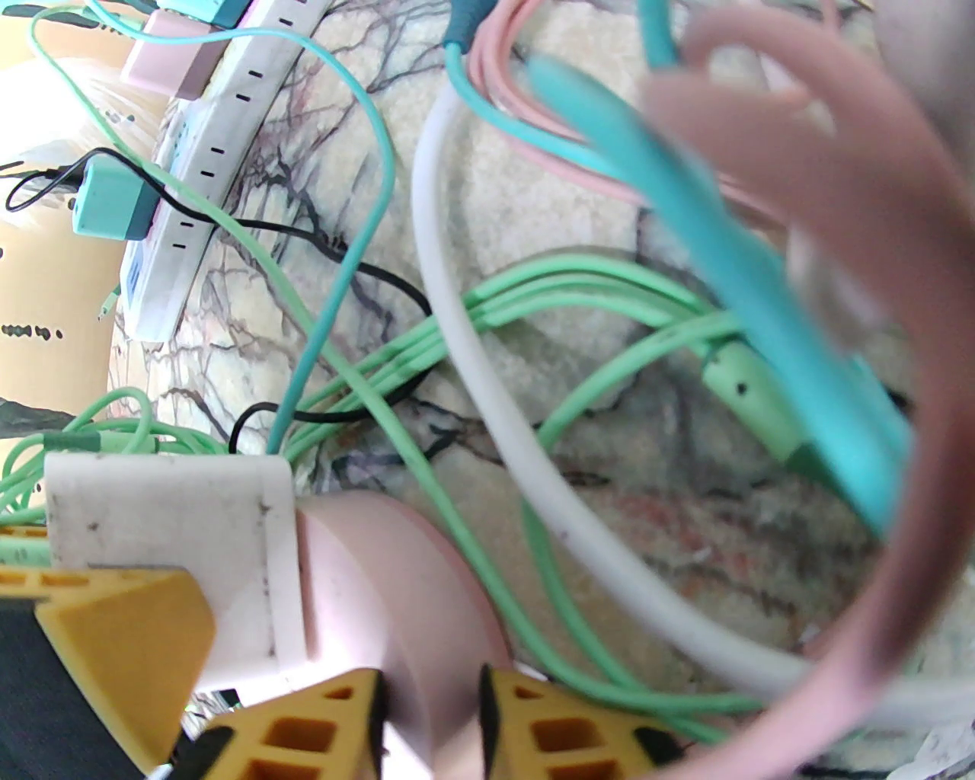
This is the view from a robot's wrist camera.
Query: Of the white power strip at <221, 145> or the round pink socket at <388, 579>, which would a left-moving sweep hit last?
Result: The white power strip
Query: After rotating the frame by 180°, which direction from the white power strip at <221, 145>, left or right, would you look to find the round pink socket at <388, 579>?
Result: Left
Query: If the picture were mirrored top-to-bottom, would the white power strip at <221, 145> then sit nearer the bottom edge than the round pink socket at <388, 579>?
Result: Yes
